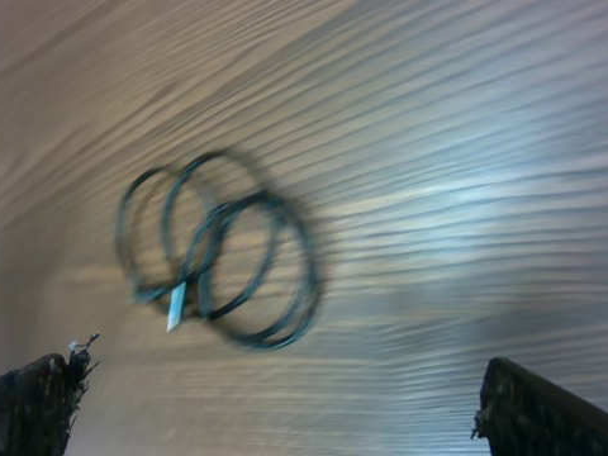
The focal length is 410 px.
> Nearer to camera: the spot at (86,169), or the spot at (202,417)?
the spot at (202,417)
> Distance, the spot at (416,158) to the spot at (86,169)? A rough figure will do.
0.27 m
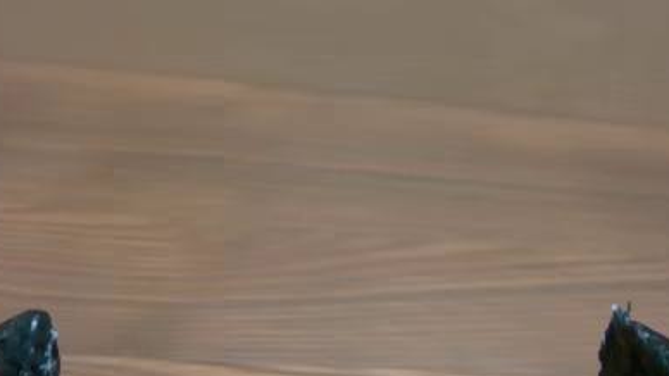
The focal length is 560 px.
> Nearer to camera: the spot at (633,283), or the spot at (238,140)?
the spot at (633,283)
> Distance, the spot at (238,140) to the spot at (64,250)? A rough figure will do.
0.19 m
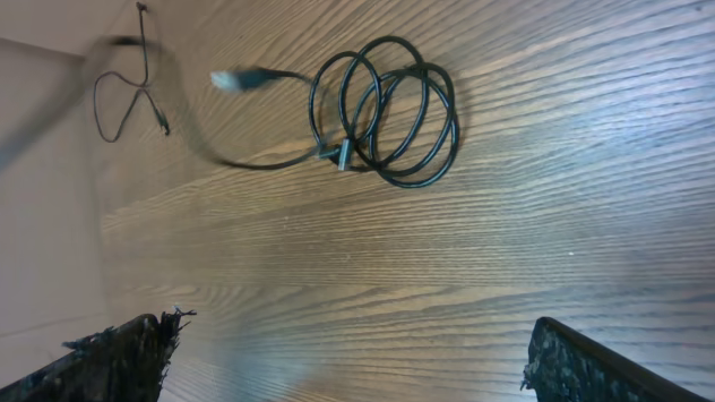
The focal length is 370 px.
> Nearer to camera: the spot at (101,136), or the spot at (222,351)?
the spot at (222,351)
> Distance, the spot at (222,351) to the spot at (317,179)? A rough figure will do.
0.33 m
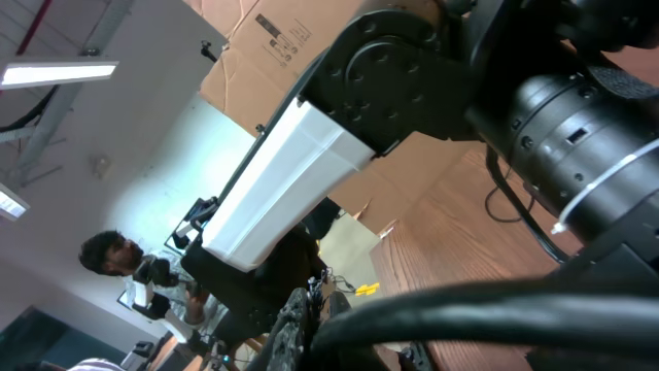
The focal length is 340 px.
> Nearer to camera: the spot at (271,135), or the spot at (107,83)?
the spot at (271,135)
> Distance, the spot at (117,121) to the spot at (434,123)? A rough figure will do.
3.96 m
